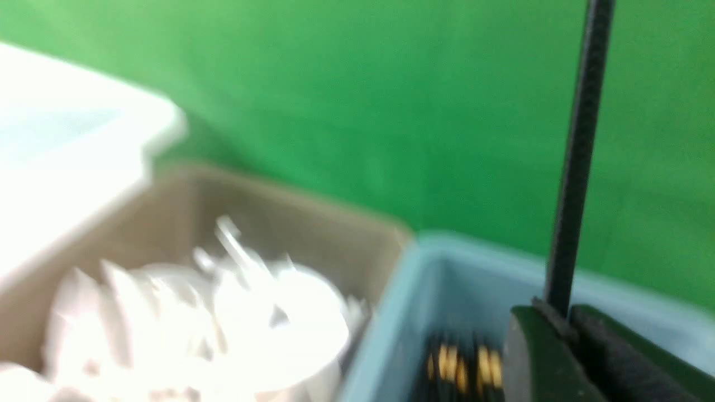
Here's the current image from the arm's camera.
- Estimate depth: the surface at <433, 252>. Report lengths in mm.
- Close to 380 mm.
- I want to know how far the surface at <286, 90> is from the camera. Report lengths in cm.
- 41.7 cm from the camera.
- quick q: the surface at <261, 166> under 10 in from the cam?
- no
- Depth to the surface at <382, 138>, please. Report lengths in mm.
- Roughly 402 mm.
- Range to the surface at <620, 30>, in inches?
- I'd say 11.6 in.
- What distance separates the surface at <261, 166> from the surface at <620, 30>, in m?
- The distance is about 0.305 m.
